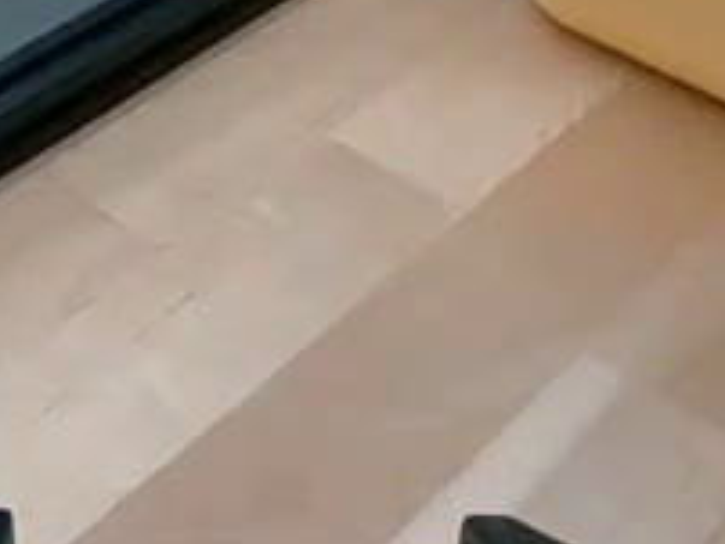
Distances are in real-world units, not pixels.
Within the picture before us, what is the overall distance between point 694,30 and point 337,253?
0.425ft

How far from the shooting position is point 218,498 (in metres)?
0.25

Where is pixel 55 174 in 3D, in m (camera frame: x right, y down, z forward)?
(-0.084, -0.027, 0.314)

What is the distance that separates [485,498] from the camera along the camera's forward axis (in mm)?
256

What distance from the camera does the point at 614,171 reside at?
341mm

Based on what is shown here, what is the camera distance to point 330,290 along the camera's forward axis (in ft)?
0.97

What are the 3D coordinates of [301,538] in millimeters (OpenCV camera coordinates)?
(-13, 55, 242)

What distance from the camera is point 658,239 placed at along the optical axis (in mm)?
323

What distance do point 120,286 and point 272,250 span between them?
0.04m

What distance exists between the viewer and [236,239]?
0.30 m

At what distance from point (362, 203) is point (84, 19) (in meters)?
0.10

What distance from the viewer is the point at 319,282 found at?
0.975 feet

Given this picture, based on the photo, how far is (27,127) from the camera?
316mm

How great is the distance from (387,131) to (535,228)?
5.2 centimetres

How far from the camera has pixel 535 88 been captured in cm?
36.5

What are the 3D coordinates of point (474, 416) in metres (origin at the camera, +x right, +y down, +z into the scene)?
(0.024, 0.033, 0.272)
